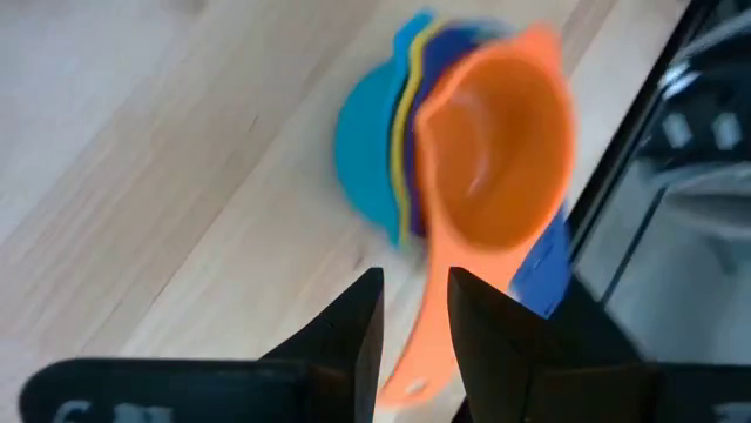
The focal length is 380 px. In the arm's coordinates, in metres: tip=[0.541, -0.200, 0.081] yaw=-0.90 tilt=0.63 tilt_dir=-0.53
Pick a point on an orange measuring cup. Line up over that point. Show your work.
Orange measuring cup: pixel (494, 123)
Where the gripper would land: (313, 241)
Offset right in the image ≈ 0.058 m
Offset up in the image ≈ 0.050 m
Image right, in the arm's axes = (cos(yaw), sin(yaw)) = (cos(-0.90), sin(-0.90)) = (0.622, -0.783)
Image up, in the arm's axes = (-sin(yaw), cos(yaw)) = (0.783, 0.622)
Move = offset right × image right + offset up × image up = 0.058 × (0.622, -0.783) + 0.050 × (0.783, 0.622) = (0.075, -0.014) m
Goal = tip + move = (0.541, -0.200) + (0.075, -0.014) = (0.616, -0.214) m
Distance to move = √(0.075² + (-0.014)²) = 0.076 m
Lined up to begin with (within 0.02 m)? 0.076 ≥ 0.02, so no
